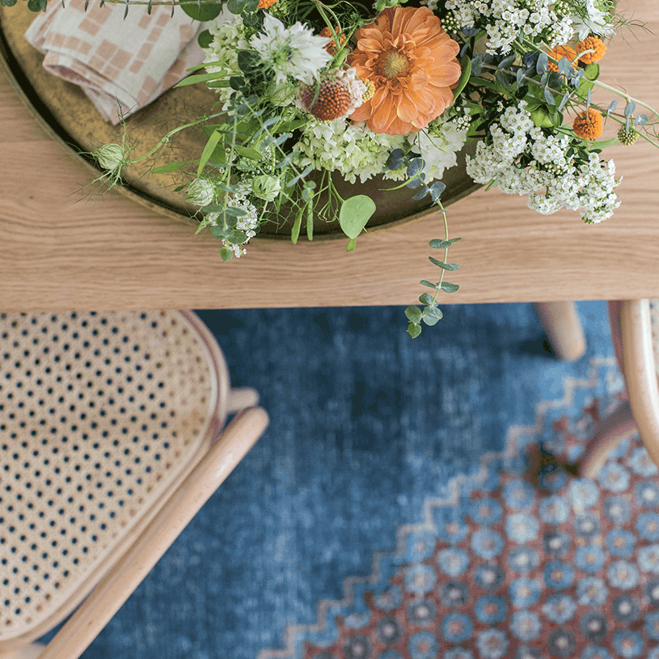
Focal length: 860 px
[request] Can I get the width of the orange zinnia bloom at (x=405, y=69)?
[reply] ~8 centimetres
